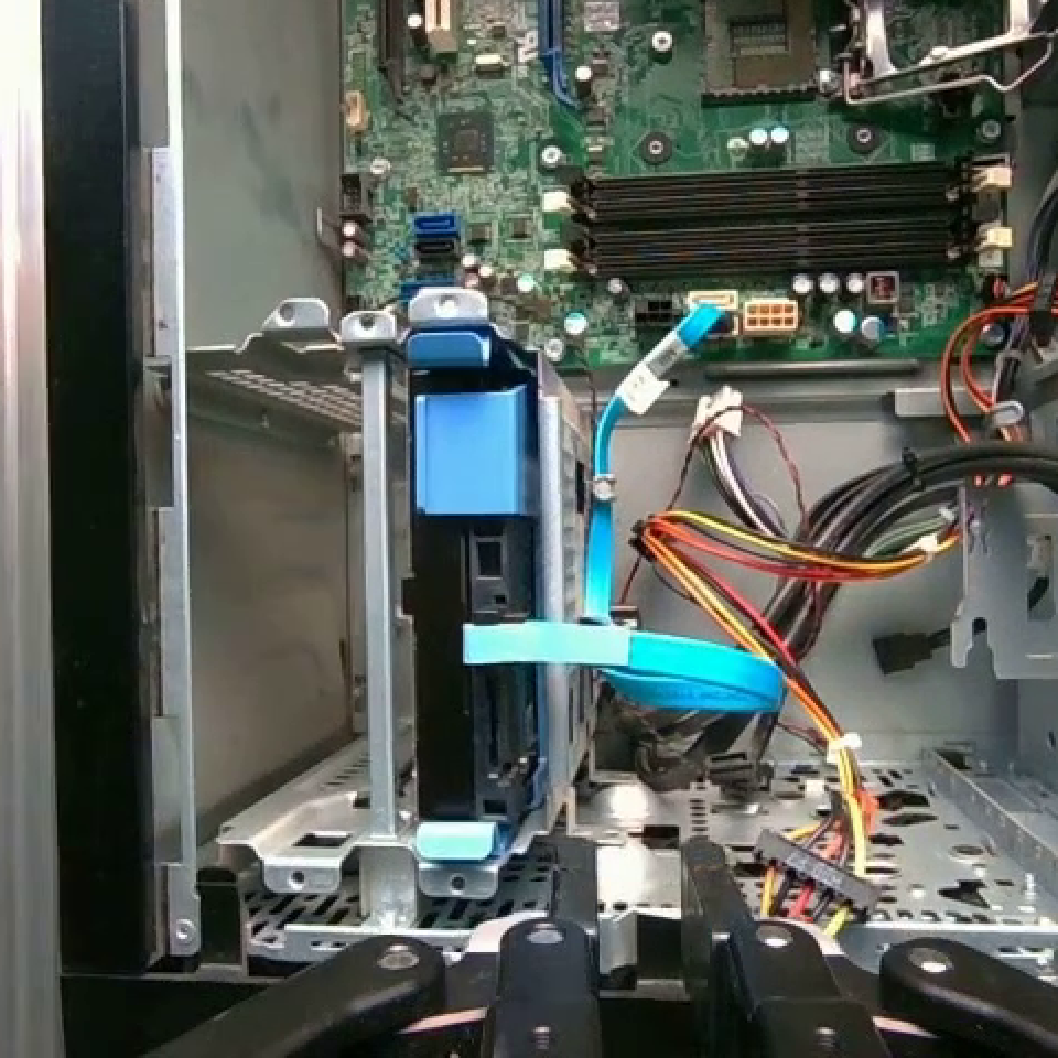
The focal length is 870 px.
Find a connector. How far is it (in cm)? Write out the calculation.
Location: (763, 314)
Endpoints: (741, 317), (799, 317)
Apparent span = 799 − 741 = 58 px
True span ≈ 2.0 cm
Depth = focal length × true span ÷ apparent span = 870 × 2.0 ÷ 58 = 30.0 cm
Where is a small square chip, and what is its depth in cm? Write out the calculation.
Location: (463, 133)
Endpoints: (465, 113), (465, 173)
Apparent span = 173 − 113 = 60 px
True span ≈ 2.3 cm
Depth = focal length × true span ÷ apparent span = 870 × 2.3 ÷ 60 = 33.3 cm
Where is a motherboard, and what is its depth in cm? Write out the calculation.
Location: (607, 164)
Endpoints: (342, 184), (1006, 184)
Apparent span = 1006 − 342 = 664 px
True span ≈ 23.6 cm
Depth = focal length × true span ÷ apparent span = 870 × 23.6 ÷ 664 = 30.9 cm
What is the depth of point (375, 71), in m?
0.33
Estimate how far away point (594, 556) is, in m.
0.26
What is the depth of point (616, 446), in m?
0.34
